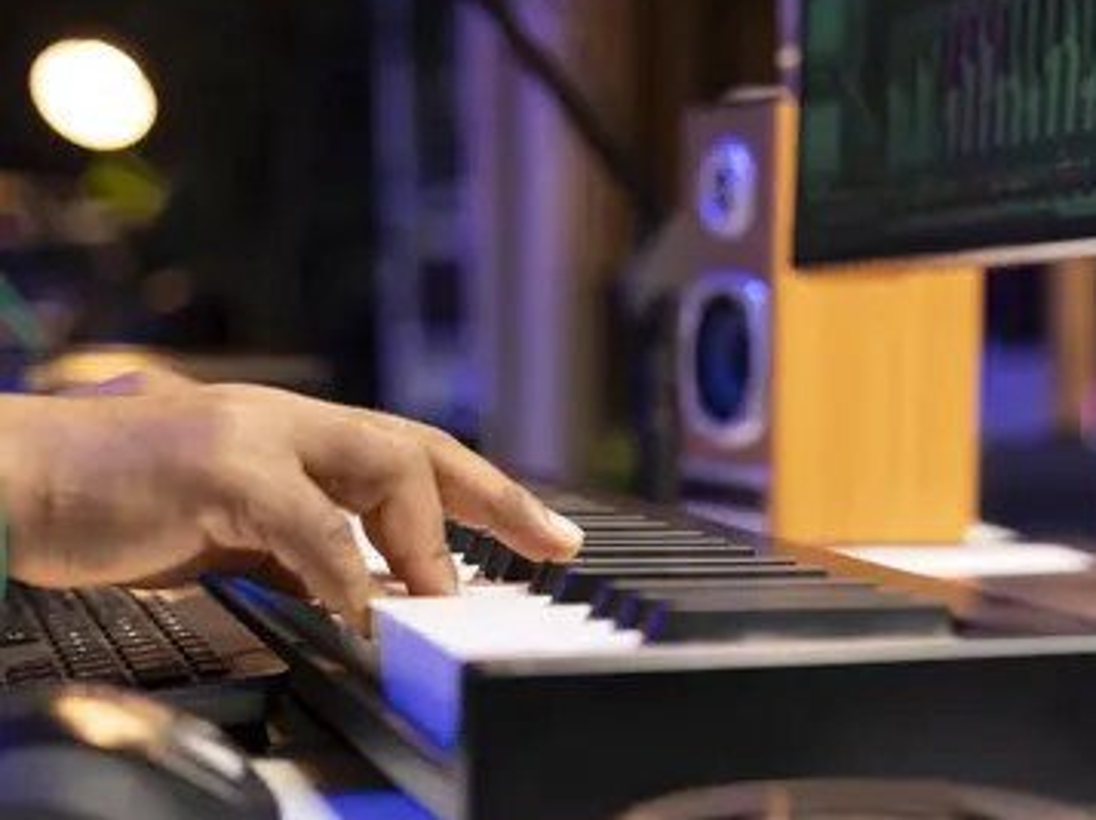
- 3D dist the white piano key located at column 474, row 640 to the black piano key located at column 796, row 615: 0.09 m
- the speaker cabinet maximum length: 0.23 m
- true width of the speaker cabinet: 0.16 m
- the black piano key located at column 796, row 615 aperture needed: 0.01 m
